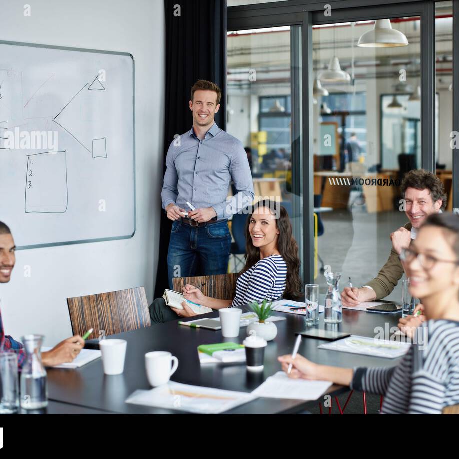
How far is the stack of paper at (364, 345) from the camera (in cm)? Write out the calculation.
Edges: (321, 344), (404, 354)
Actual span: about 29.3 cm
Apparent span = sqrt((404 - 321)^2 + (354 - 344)^2) = 84 px
Focal length: about 690 px
Distance from the camera = focal length * actual span / apparent span = 690 * 29.3 / 84 = 240.7 cm
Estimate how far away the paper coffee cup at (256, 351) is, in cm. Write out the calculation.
Edges: (253, 331), (259, 372)
Actual span: about 12.7 cm
Apparent span = sqrt((259 - 253)^2 + (372 - 331)^2) = 41 px
Distance from the camera = focal length * actual span / apparent span = 690 * 12.7 / 41 = 213.7 cm
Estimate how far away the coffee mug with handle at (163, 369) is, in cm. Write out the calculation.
Edges: (157, 350), (157, 387)
Actual span: about 10.3 cm
Apparent span = 387 - 350 = 37 px
Distance from the camera = focal length * actual span / apparent span = 690 * 10.3 / 37 = 192.1 cm
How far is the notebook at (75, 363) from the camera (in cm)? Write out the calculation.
Edges: (41, 351), (101, 355)
Actual span: about 19.8 cm
Apparent span = sqrt((101 - 41)^2 + (355 - 351)^2) = 60 px
Distance from the camera = focal length * actual span / apparent span = 690 * 19.8 / 60 = 227.7 cm
